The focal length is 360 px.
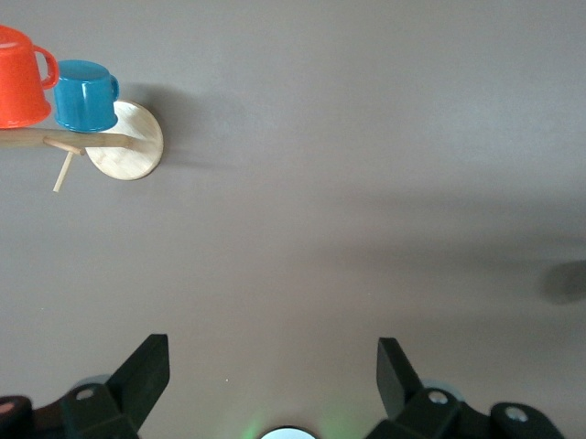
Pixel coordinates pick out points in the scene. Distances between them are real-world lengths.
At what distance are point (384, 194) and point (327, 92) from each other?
0.641ft

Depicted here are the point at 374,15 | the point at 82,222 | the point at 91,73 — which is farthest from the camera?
the point at 82,222

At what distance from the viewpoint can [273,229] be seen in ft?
2.07

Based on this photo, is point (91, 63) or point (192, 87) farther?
point (192, 87)

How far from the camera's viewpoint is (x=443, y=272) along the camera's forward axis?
0.64m

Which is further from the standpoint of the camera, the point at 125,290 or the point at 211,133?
the point at 125,290

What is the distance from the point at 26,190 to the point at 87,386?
661 millimetres

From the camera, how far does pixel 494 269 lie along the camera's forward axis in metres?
0.64

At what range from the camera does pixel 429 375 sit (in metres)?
0.69

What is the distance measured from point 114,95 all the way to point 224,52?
0.603 ft

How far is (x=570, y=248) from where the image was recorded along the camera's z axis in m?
0.63

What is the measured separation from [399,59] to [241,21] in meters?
0.26

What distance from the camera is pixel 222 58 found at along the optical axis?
0.57 meters

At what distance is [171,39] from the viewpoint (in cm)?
56.5

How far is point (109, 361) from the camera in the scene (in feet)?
2.27

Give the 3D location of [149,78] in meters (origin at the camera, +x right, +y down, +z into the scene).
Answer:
(-0.240, -0.239, 0.578)

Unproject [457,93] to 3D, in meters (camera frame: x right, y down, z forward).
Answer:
(0.264, -0.213, 0.577)

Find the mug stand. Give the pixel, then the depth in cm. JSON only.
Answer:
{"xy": [128, 140], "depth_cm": 58.8}
